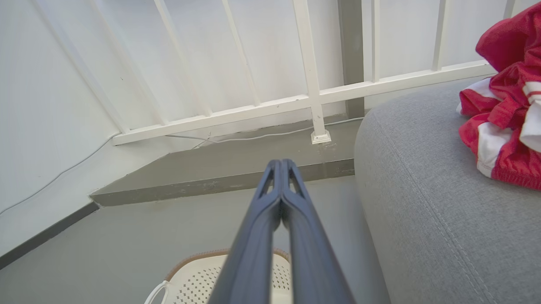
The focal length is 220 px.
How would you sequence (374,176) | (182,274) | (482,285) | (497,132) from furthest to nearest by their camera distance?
(182,274) > (374,176) > (497,132) > (482,285)

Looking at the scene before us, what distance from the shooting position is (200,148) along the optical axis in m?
1.009

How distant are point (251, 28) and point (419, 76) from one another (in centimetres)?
61.8

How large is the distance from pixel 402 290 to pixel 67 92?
1081 mm

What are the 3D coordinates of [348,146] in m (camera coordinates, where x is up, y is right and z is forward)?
(0.020, 0.269, 0.741)

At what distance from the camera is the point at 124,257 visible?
2.294ft

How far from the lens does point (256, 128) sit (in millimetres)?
1070

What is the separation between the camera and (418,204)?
0.827 ft

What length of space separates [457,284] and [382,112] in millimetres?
297

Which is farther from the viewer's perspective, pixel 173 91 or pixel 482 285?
pixel 173 91

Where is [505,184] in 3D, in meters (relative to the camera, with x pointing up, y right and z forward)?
(-0.033, 0.236, 0.204)

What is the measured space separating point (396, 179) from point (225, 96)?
33.81 inches

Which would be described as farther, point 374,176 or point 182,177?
point 182,177

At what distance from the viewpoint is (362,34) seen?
75.8 cm

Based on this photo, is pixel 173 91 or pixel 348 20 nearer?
pixel 348 20

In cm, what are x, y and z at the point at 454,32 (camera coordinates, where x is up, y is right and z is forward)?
(43.4, 66.8, 73.8)

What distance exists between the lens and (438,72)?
63.2cm

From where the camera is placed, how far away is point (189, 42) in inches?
34.65

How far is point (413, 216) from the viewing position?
25.3cm

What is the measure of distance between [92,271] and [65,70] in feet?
2.237

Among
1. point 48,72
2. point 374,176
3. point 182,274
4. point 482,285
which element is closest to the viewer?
point 482,285

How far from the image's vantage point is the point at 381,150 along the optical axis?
13.94 inches

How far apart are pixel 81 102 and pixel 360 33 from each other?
41.30 inches
